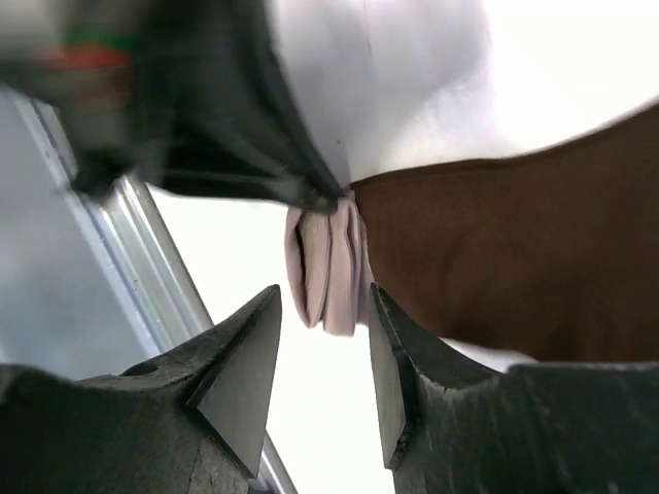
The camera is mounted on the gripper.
Let me know the depth of the point at <157, 223>. In centimetres, please. Roughly is fine. Answer in JSON.

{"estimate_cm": 30}

Let me know the depth of the point at <473, 85>. In centimetres, please. Roughly is fine. Answer in JSON.

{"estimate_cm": 16}

Let me know the depth of the point at <76, 274>. In centimetres, please. Roughly is fine. Answer in JSON.

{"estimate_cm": 38}

